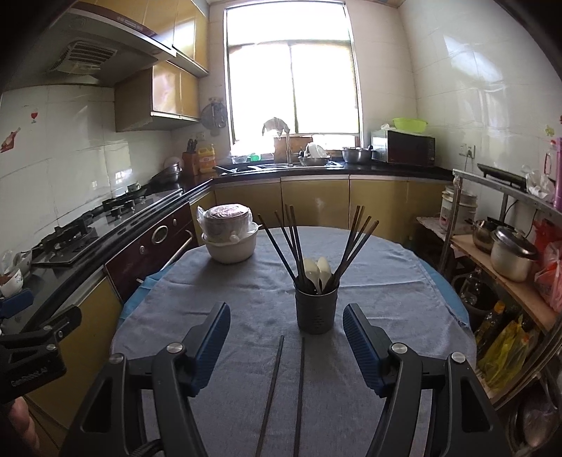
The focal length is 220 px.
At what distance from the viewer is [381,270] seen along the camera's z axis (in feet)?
1.850

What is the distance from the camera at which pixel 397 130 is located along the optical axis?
123.5cm

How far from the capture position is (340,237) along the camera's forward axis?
0.773 metres

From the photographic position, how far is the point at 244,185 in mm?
1286

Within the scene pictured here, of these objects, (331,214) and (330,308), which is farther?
(331,214)

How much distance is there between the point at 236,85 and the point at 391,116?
142.1cm

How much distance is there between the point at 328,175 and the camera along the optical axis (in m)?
1.253

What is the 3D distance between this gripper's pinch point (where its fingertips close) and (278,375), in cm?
25.9

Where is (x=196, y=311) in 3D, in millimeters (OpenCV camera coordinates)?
(-209, 150, 467)

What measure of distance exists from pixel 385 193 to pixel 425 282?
959 millimetres

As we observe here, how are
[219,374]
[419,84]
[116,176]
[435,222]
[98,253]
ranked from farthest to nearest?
1. [419,84]
2. [435,222]
3. [116,176]
4. [98,253]
5. [219,374]

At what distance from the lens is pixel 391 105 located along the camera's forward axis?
1.468 m

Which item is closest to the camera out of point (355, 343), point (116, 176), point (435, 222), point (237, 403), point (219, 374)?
point (355, 343)

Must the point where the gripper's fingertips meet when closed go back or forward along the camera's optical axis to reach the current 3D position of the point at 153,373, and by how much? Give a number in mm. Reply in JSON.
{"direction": "back", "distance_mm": 69}

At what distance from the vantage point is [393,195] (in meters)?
1.280

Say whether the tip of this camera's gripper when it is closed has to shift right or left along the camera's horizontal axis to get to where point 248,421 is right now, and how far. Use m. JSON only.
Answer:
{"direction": "left", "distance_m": 0.054}

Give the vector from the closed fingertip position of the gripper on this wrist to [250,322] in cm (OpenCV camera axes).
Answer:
(-7.3, 12.1, 30.4)

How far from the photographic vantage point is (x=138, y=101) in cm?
83.7

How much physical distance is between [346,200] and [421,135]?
84.2 cm

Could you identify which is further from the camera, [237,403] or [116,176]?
[116,176]

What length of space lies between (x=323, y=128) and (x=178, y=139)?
131.2cm

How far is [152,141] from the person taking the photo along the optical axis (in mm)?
1329

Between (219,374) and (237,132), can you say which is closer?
(219,374)

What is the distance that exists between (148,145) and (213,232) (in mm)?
1320

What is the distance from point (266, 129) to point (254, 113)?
0.401 m

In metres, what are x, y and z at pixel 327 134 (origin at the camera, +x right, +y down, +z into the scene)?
(0.381, -0.994, 1.691)

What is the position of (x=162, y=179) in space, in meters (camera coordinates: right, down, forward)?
(-0.897, -0.503, 1.343)
